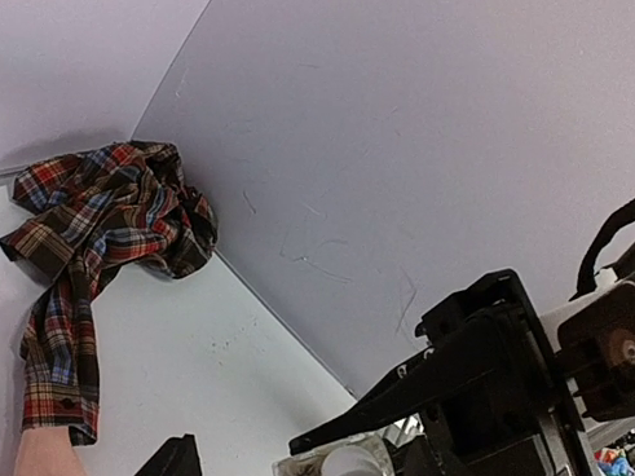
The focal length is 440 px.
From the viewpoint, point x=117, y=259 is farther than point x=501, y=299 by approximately 16.4 inches.
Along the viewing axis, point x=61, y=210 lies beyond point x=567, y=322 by 16.7 inches.
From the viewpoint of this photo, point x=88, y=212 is 21.8 inches away.
